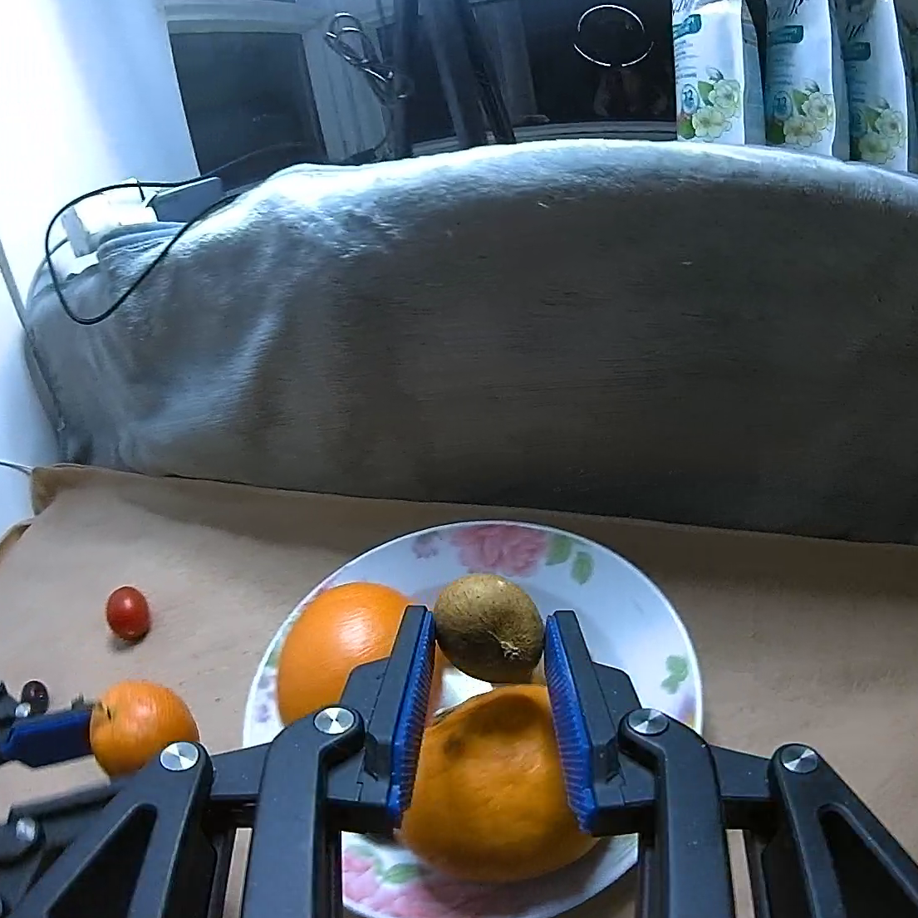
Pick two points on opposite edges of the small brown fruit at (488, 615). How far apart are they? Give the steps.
Physical span ≈ 2.7 cm
Endpoints: (488, 574), (488, 682)
Span in the image = 682 − 574 = 108 px
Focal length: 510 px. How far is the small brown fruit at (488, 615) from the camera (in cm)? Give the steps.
Depth = focal length × physical span ÷ span in the image = 510 × 2.7 ÷ 108 = 12.8 cm
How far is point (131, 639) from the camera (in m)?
0.254
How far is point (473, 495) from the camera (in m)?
0.265
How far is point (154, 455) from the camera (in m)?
0.329
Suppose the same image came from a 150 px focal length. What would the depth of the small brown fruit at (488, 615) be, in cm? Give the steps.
Depth = focal length × physical span ÷ span in the image = 150 × 2.7 ÷ 108 = 3.8 cm
